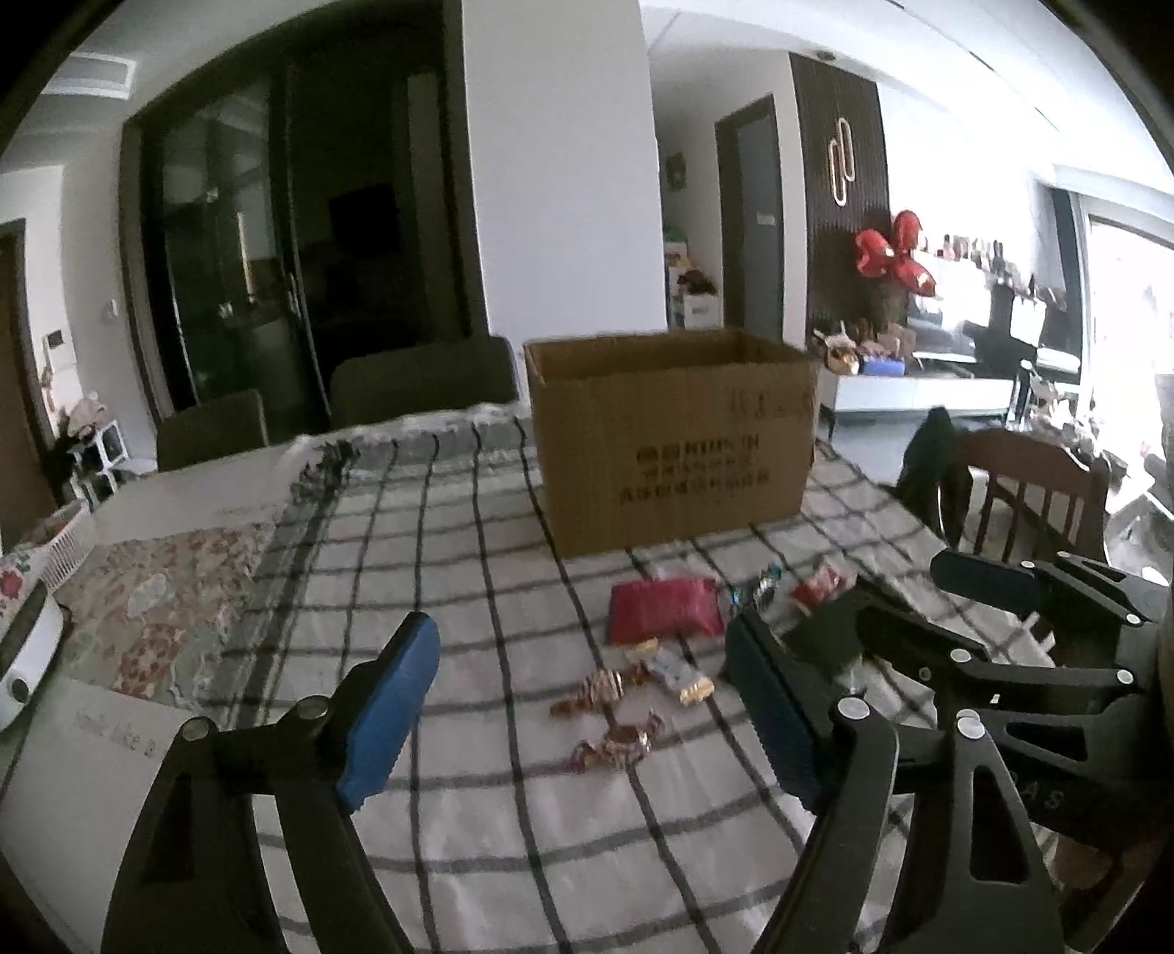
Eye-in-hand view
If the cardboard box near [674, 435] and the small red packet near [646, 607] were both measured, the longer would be the cardboard box.
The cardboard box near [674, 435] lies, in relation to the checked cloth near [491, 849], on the right side of it in the image.
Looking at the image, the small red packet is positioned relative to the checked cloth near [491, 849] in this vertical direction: up.
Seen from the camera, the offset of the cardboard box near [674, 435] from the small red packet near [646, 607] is 2.5 cm right, 11.9 cm up and 3.1 cm forward.
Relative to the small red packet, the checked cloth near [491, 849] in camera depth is closer.
